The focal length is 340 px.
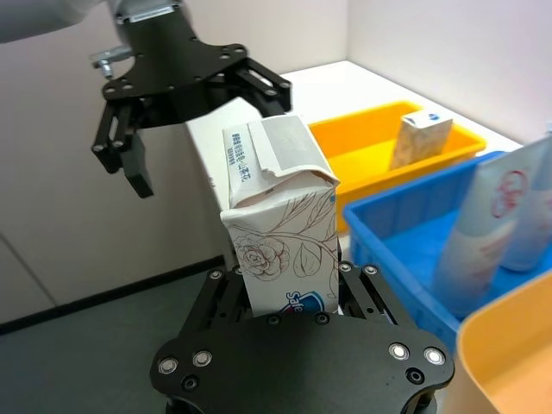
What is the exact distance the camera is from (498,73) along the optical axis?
554 mm

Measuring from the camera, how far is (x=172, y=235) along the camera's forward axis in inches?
47.58

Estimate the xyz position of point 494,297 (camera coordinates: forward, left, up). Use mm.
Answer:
(361, -233, -100)

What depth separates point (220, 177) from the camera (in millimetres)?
597

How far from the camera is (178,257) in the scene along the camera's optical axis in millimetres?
1281

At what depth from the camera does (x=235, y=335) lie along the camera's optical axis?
11.9cm

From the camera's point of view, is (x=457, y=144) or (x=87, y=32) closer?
(x=457, y=144)

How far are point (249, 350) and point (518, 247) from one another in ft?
1.146

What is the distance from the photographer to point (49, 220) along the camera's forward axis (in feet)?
3.339

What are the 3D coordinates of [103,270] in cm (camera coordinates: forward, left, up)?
(120.3, 62.0, -23.4)

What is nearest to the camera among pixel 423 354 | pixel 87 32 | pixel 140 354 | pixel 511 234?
pixel 423 354

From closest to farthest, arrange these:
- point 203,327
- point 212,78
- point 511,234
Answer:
point 203,327
point 212,78
point 511,234

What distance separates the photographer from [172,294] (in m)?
1.266

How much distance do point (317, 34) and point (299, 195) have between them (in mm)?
896

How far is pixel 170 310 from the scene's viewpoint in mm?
1215

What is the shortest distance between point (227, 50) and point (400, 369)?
0.214m

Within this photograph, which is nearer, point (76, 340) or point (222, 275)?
point (222, 275)

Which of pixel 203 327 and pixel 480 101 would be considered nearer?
pixel 203 327

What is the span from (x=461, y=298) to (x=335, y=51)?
805 mm

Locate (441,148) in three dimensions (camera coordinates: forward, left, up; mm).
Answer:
(462, -224, 77)

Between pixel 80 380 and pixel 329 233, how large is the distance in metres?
1.261

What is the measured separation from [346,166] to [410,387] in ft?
1.580

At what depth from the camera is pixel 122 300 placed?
127.7 centimetres
